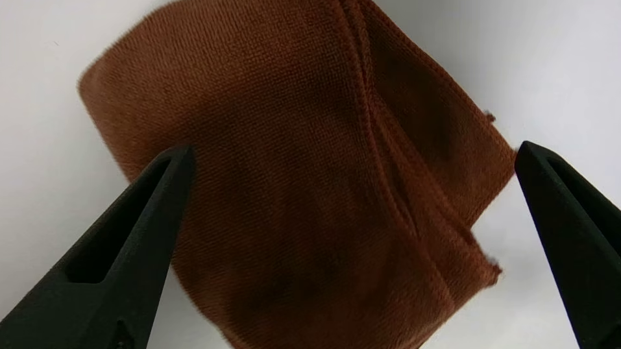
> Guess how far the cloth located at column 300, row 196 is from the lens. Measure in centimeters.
15 centimeters
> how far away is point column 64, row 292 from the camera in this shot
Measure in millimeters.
70 millimeters
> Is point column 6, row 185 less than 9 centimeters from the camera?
no
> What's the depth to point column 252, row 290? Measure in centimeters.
16 centimeters
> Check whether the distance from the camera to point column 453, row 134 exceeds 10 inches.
no
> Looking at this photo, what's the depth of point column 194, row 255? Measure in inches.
6 inches
